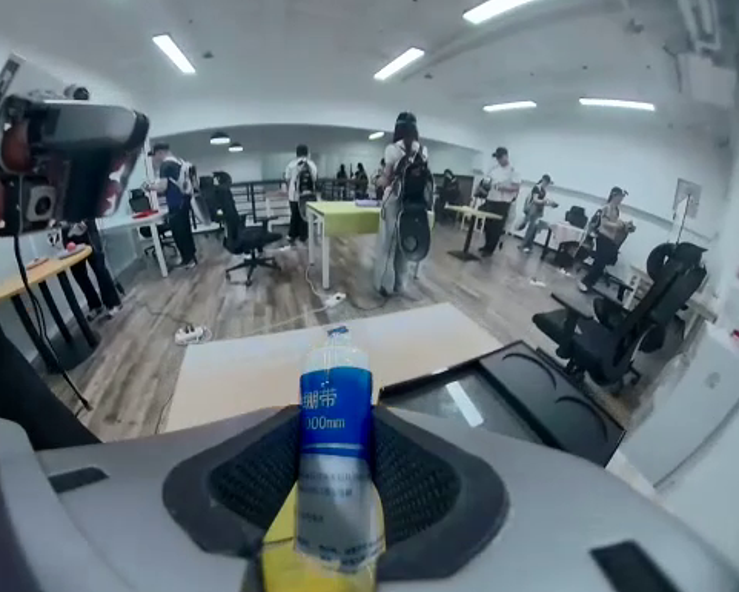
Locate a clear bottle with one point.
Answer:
[337, 474]

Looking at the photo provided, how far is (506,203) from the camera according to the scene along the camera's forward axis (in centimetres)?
345.7

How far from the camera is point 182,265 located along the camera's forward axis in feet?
8.420

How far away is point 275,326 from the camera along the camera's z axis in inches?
67.76

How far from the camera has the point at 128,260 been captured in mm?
2390

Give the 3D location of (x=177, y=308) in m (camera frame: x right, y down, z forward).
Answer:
(-1.785, 0.121, 1.737)

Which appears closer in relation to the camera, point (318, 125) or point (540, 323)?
point (540, 323)

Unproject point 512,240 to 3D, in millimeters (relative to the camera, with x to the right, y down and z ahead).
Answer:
(3515, -1324, 5288)

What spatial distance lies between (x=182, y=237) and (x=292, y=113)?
3.427 metres

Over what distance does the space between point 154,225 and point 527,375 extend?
3.344 meters

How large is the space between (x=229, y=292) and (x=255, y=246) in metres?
0.561

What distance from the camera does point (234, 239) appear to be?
6.816ft

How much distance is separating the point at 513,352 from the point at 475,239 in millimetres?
5130

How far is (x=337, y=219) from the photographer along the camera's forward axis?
2.020 metres

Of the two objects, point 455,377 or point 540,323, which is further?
point 540,323

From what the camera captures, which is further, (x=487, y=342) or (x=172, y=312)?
(x=172, y=312)

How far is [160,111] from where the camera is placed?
2677 mm

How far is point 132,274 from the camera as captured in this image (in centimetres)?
224.1
